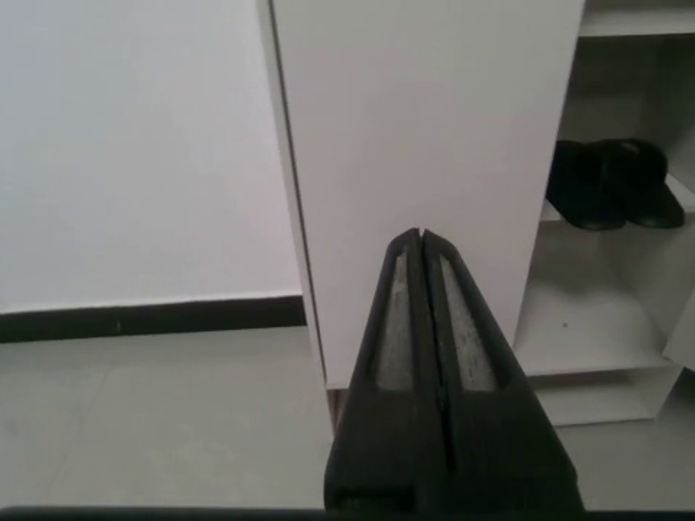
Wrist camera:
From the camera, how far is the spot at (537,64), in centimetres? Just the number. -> 43.4
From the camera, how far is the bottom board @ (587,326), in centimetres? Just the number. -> 77.0
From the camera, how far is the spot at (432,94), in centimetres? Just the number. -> 44.9
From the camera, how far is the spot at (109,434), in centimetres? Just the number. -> 85.1
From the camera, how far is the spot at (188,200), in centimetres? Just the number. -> 85.2
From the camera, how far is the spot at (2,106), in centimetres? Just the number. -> 76.0
